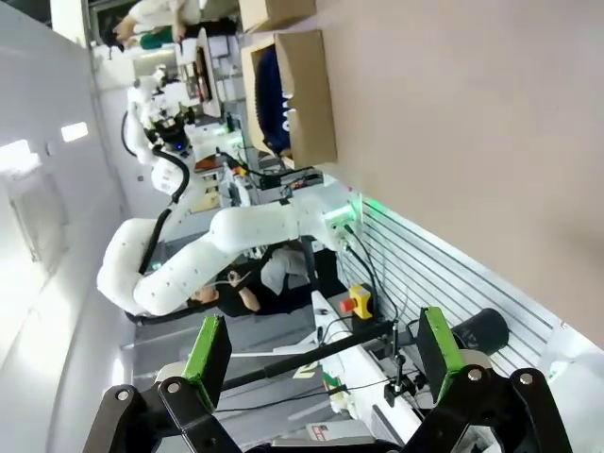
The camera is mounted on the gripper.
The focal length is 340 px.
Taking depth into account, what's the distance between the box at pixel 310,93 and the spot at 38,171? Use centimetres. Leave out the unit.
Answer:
297.7
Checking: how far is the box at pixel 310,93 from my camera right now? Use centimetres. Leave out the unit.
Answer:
55.5
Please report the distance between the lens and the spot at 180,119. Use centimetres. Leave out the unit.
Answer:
92.5
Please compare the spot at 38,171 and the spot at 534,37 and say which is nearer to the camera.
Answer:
spot at 534,37
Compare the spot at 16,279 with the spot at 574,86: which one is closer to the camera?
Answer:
spot at 574,86
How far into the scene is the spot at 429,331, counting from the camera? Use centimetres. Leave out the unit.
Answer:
11.6
